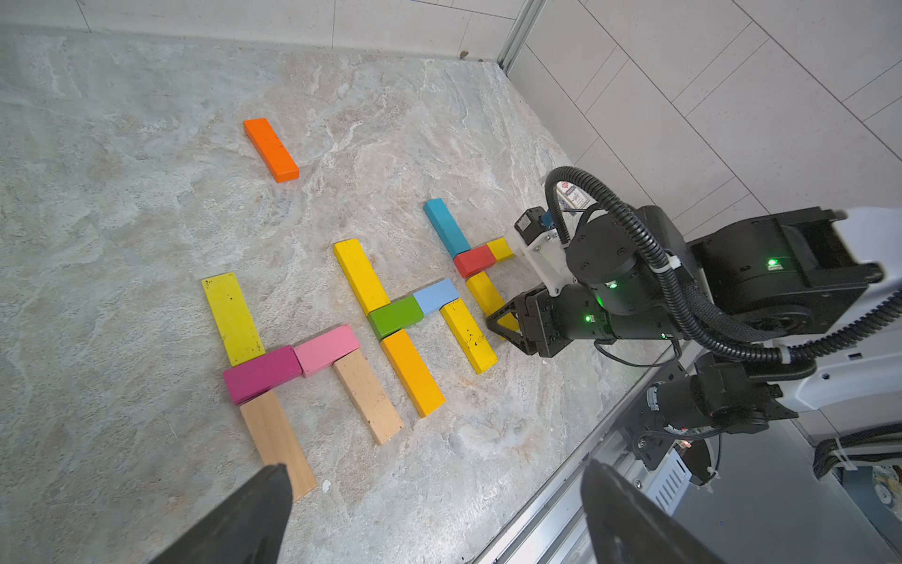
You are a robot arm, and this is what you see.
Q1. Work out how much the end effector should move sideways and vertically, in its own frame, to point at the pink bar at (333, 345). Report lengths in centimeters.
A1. To line the gripper up with the pink bar at (333, 345) in its own frame, it should move 10.7 cm to the left and 10.0 cm down.

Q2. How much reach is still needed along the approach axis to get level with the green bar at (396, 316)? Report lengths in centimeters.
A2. 25.1 cm from the fingertips.

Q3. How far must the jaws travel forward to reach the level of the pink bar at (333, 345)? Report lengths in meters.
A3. Roughly 0.204 m ahead of the tips.

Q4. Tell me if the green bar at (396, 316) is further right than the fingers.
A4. nope

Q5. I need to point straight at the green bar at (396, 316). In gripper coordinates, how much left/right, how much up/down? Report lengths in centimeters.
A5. You'd move 4.8 cm to the left and 9.5 cm down.

